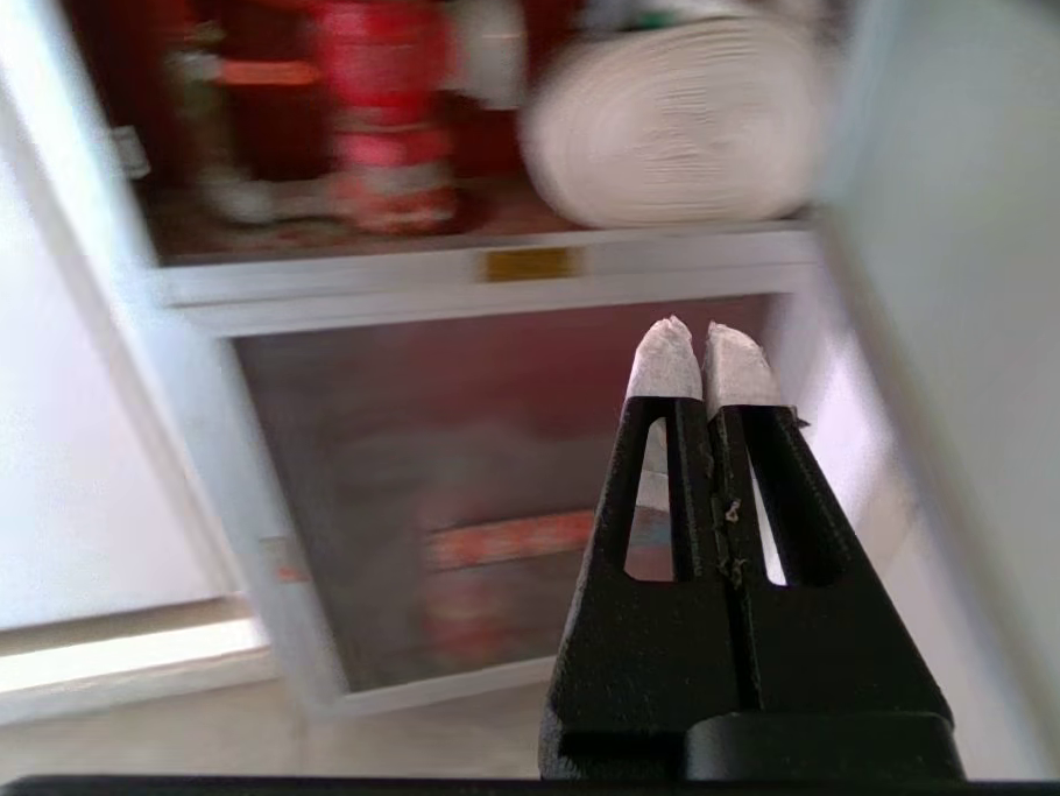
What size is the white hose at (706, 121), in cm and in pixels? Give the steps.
Physical size ≈ 26.9 cm
Endpoints: (522, 131), (821, 115)
Size in pixels = √((821 - 522)² + (131 - 115)²) = 299 px
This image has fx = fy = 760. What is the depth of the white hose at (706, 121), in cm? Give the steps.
Depth = focal length × physical size / size in pixels = 760 × 26.9 / 299 = 68.4 cm
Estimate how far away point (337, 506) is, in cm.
84.1
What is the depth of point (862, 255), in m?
0.634
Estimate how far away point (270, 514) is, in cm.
82.1
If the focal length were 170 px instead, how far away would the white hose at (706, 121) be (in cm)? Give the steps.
Depth = focal length × physical size / size in pixels = 170 × 26.9 / 299 = 15.3 cm
